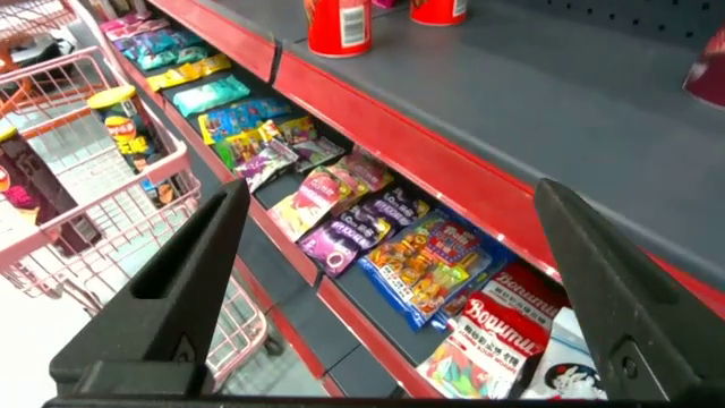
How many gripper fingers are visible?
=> Two fingers.
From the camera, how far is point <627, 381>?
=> 81 millimeters
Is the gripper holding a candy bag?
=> No, there is nothing held between the gripper's jaws.
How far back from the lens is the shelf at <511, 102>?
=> 295 millimeters
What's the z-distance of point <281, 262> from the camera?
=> 1209 millimeters
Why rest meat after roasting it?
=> Resting lets the juices settle so that less is lost when the meat is cut.
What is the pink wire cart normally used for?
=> It is normally used for carrying goods while shopping.
